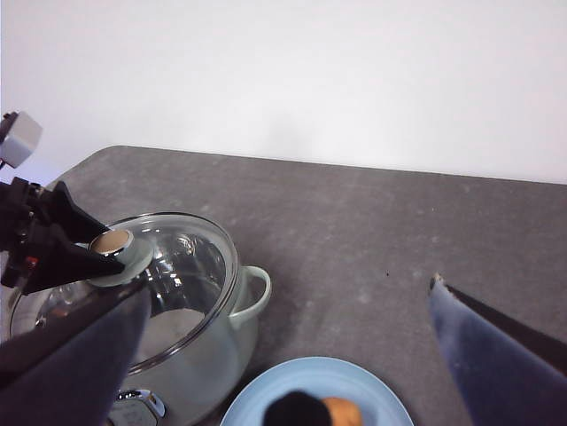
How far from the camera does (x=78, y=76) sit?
958 mm

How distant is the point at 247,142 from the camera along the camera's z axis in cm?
90.1

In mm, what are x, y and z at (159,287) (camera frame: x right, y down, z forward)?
(-174, 101, 532)

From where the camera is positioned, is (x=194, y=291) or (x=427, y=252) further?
(x=427, y=252)

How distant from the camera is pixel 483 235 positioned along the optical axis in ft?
2.036

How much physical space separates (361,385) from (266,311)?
168mm

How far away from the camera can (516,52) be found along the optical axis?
0.604 m

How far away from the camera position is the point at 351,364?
44.9cm

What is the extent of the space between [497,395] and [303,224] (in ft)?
1.980

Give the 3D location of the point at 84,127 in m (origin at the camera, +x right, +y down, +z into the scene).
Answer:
(-0.541, -0.221, 1.056)

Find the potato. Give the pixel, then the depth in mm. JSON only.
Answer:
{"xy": [341, 413], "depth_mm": 378}

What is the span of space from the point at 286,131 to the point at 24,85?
0.727 meters

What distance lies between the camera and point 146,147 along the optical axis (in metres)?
1.026

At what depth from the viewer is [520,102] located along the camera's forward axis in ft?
2.121

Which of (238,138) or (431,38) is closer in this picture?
(431,38)

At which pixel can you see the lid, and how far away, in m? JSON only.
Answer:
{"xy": [187, 267], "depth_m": 0.522}

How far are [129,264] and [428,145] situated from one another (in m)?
0.571

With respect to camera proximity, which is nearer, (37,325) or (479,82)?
(37,325)

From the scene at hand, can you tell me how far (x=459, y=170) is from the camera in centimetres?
75.8

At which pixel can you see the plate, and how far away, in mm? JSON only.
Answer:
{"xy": [267, 400], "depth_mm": 443}
